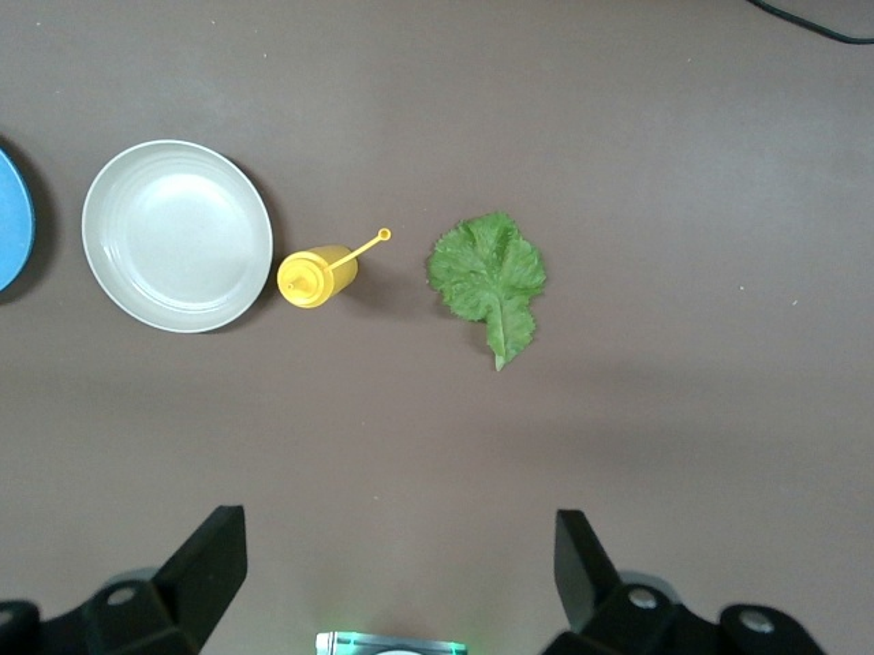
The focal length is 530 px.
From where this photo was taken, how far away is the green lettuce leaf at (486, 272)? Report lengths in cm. 56.9
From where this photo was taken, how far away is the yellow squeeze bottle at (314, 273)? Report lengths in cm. 42.9
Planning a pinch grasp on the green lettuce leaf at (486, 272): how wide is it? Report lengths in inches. 4.4
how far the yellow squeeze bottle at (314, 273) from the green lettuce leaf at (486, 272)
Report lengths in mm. 207
